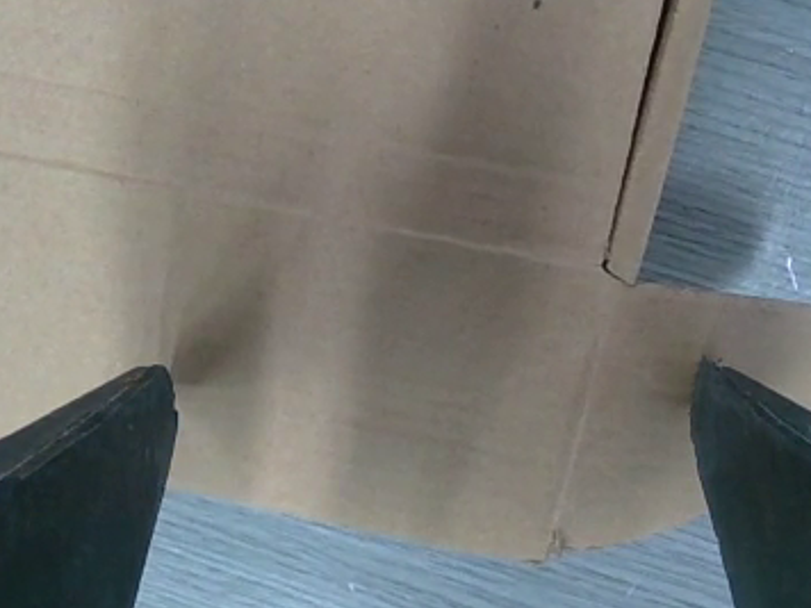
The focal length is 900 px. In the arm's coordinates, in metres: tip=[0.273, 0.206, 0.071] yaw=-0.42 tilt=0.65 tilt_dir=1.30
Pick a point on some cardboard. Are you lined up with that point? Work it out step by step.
Cardboard: at (213, 46)
Where the gripper would land if it went straight down: (423, 379)
Error right in the picture ≈ -0.031 m
Error up in the picture ≈ 0.054 m
Picture right, in the arm's axes = (cos(yaw), sin(yaw)) = (cos(-0.42), sin(-0.42)) = (0.913, -0.408)
Picture up, in the arm's axes = (-sin(yaw), cos(yaw)) = (0.408, 0.913)
Move = error right × picture right + error up × picture up = -0.031 × (0.913, -0.408) + 0.054 × (0.408, 0.913) = (-0.006, 0.062) m
New position = tip + move = (0.273, 0.206) + (-0.006, 0.062) = (0.267, 0.268) m
Distance to move = √((-0.006)² + 0.062²) = 0.062 m
Lined up (within 0.02 m)? 0.062 ≥ 0.02, so no
